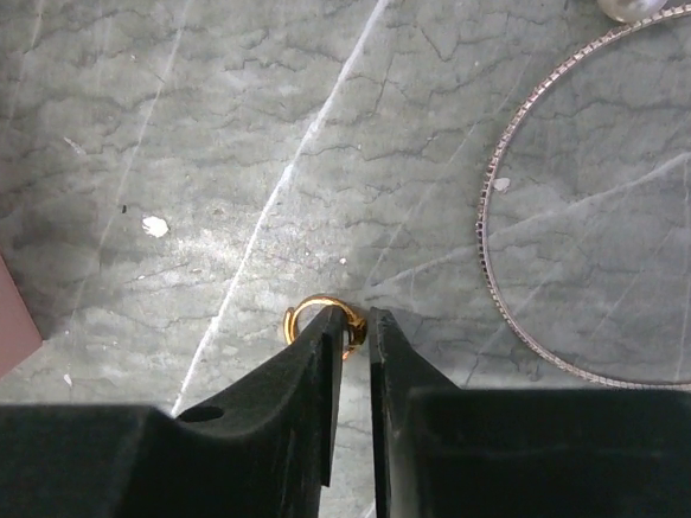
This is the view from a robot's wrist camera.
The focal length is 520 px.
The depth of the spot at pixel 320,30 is 12.5 centimeters.
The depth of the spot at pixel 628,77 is 11.8 centimeters.
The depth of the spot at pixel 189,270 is 15.6 centimeters.
